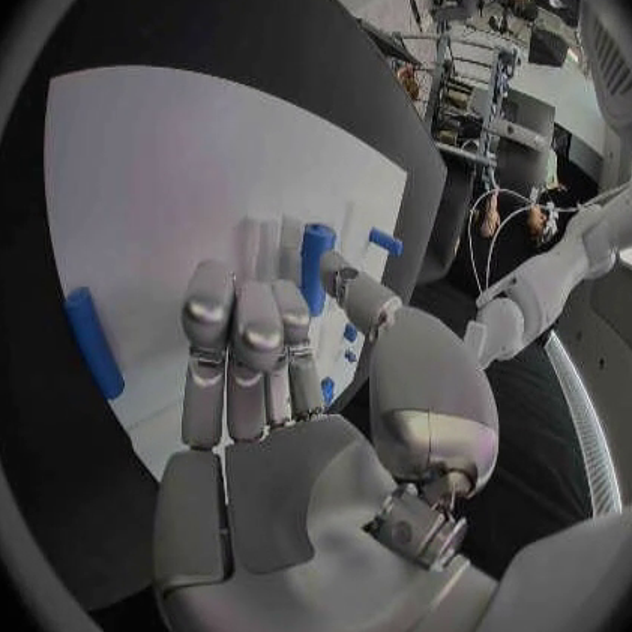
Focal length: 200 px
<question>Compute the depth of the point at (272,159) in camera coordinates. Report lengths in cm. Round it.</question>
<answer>12cm</answer>
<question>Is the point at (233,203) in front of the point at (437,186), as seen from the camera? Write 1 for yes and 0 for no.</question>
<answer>1</answer>
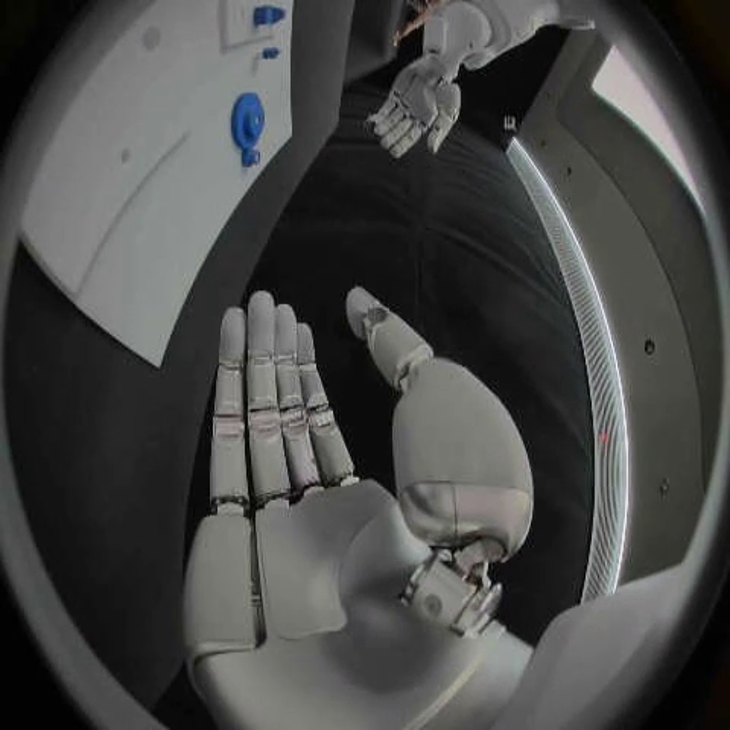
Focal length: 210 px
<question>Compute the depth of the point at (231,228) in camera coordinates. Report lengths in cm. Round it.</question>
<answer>24cm</answer>
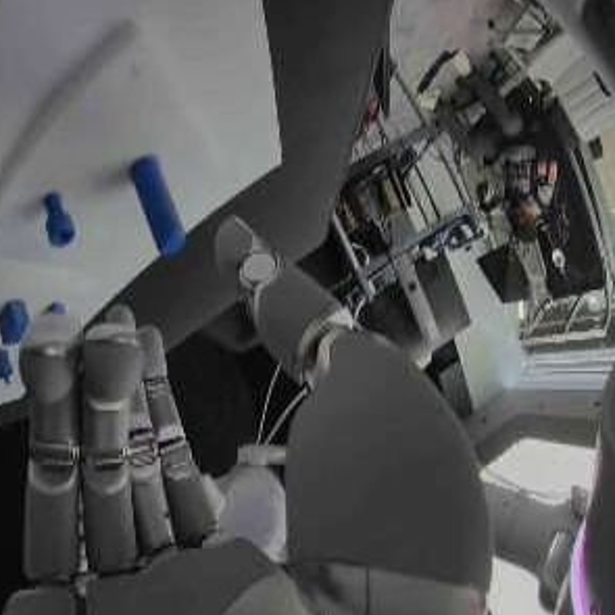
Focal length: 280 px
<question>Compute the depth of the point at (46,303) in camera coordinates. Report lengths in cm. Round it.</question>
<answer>15cm</answer>
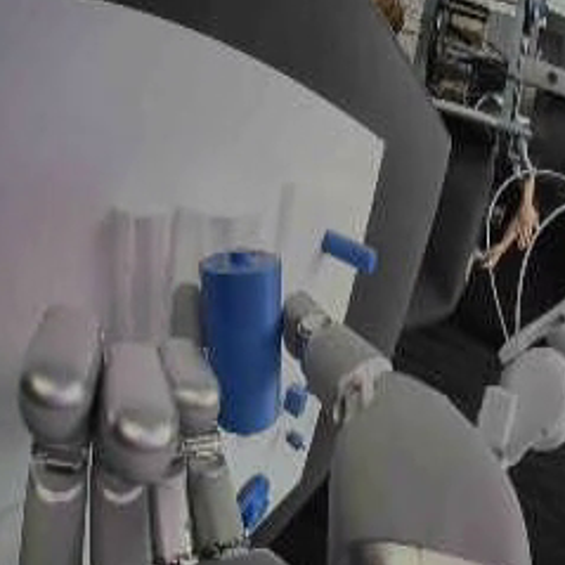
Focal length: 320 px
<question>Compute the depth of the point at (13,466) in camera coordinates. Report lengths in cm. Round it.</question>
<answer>10cm</answer>
